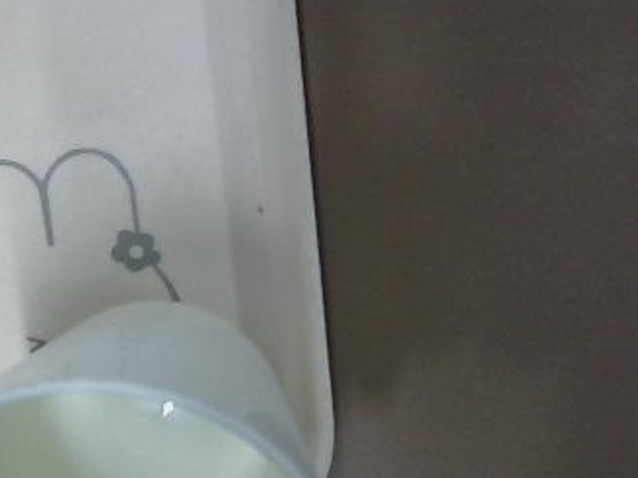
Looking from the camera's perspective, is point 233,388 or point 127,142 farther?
point 127,142

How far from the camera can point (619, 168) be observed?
210 millimetres

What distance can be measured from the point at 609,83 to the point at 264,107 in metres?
0.076

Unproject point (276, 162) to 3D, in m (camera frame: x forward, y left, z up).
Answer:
(0.200, 0.009, 0.017)

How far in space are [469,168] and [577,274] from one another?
36 millimetres

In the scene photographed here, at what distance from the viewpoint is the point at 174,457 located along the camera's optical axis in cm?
21.1

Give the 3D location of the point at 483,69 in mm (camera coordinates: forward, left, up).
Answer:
(203, -36, 37)

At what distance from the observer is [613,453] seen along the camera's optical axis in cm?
22.4

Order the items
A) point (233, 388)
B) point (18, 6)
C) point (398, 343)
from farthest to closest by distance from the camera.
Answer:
point (398, 343) → point (18, 6) → point (233, 388)

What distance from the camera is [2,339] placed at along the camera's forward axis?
8.09 inches

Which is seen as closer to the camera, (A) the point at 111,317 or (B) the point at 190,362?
(B) the point at 190,362

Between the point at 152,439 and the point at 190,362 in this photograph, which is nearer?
the point at 190,362

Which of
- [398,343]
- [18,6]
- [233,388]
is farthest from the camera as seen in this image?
[398,343]

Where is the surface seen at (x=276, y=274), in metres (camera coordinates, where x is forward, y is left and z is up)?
(0.205, 0.010, -0.008)

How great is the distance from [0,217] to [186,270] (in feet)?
0.141

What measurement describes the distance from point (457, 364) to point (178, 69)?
0.093 meters

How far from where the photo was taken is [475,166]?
20.7 centimetres

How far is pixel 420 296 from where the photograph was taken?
8.36 inches

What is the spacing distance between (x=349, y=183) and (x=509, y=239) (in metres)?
0.039

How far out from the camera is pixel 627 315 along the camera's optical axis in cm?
21.7

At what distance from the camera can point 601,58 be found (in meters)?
0.204

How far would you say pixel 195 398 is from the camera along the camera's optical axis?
14.7 cm
